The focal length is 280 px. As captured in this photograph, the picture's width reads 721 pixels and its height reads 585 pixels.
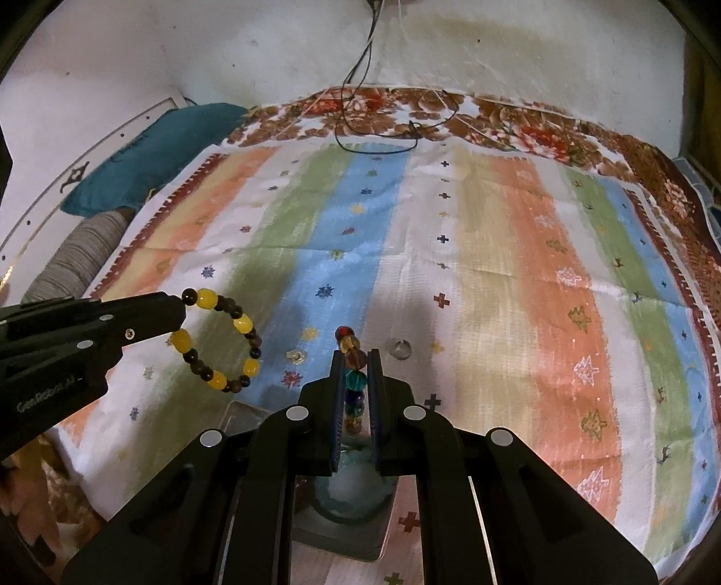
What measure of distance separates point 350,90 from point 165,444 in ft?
3.33

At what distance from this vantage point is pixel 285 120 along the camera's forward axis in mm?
745

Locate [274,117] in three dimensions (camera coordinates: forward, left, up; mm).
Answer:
(766, 284, 580)

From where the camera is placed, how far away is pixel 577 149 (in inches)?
20.41

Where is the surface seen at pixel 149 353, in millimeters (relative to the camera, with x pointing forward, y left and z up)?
(290, 283, -82)

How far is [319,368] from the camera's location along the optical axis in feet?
0.90

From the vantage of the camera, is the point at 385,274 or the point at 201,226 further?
the point at 201,226

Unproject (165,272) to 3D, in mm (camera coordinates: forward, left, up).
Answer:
(391, 332, 35)

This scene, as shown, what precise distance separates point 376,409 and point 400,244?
1.019 ft

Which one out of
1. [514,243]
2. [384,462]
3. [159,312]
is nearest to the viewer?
[384,462]

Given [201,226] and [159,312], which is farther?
[201,226]

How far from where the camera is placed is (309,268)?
36.3 centimetres

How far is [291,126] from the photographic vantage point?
0.71 meters

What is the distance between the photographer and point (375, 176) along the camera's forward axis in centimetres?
49.7

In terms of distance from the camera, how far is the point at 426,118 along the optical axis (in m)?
0.65

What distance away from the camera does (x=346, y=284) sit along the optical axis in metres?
0.34

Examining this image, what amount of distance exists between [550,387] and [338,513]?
236 mm

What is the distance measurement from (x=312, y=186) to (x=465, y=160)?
0.32 m

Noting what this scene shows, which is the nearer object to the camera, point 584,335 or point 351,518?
point 351,518

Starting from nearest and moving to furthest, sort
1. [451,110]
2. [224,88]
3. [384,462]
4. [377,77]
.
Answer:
[384,462]
[451,110]
[377,77]
[224,88]

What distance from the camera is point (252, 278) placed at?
0.36 metres

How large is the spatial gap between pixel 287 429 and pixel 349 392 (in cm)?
5.5

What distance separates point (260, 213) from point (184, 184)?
38.5 centimetres
